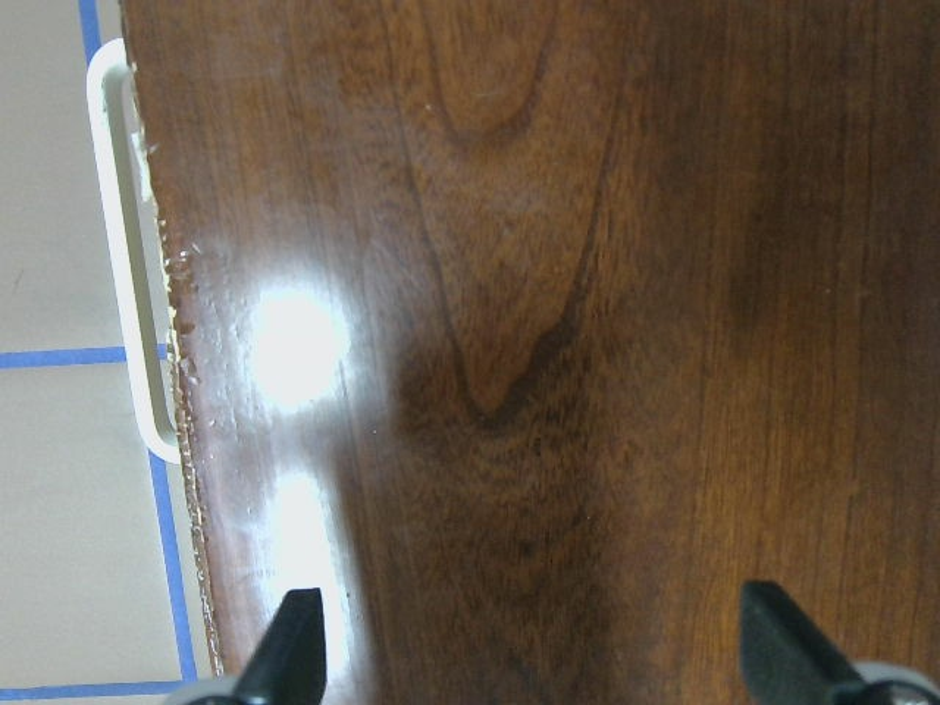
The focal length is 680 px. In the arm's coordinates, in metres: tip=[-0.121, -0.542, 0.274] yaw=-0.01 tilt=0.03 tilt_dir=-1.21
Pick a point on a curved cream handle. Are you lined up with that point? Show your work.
Curved cream handle: at (109, 69)
Going straight down, the gripper lands at: (509, 496)
Gap right in the image ≈ -0.146 m
Gap up in the image ≈ 0.153 m
Image right, in the arm's axes = (cos(yaw), sin(yaw)) = (cos(-0.01), sin(-0.01)) = (1.000, -0.010)
Image up, in the arm's axes = (-sin(yaw), cos(yaw)) = (0.010, 1.000)
Move = gap right × image right + gap up × image up = -0.146 × (1.000, -0.010) + 0.153 × (0.010, 1.000) = (-0.144, 0.154) m
Goal = tip + move = (-0.121, -0.542) + (-0.144, 0.154) = (-0.265, -0.388) m
Distance to move = √((-0.144)² + 0.154²) = 0.211 m
Lined up (within 0.02 m)? 0.211 ≥ 0.02, so no
